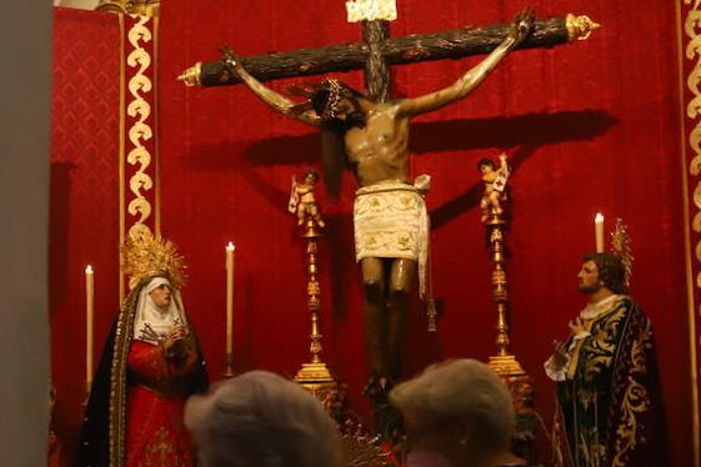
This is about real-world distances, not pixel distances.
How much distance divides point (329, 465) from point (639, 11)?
20.3 feet

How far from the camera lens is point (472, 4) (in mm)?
7729

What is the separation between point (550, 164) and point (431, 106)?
0.96 metres

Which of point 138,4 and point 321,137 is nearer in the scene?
point 321,137

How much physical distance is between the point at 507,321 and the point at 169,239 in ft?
7.61

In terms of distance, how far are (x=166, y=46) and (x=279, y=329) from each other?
2.10m

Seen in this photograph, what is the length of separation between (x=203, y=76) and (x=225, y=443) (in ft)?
18.7

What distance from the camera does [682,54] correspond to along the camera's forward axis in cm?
744

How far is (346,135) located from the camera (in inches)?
272

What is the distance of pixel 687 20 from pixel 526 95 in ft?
3.34

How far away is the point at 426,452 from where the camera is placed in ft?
7.03

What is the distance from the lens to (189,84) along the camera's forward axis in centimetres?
745

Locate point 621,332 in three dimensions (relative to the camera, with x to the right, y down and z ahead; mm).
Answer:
(1378, 522, 6191)

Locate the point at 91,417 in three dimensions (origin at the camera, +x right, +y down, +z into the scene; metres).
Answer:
(-1.55, 1.11, 6.77)

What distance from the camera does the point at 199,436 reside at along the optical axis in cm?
173

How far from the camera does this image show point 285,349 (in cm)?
753

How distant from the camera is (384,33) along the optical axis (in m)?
7.08

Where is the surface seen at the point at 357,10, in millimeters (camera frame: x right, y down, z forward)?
(27, -1305, 6994)

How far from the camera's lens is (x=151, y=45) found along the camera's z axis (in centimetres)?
809
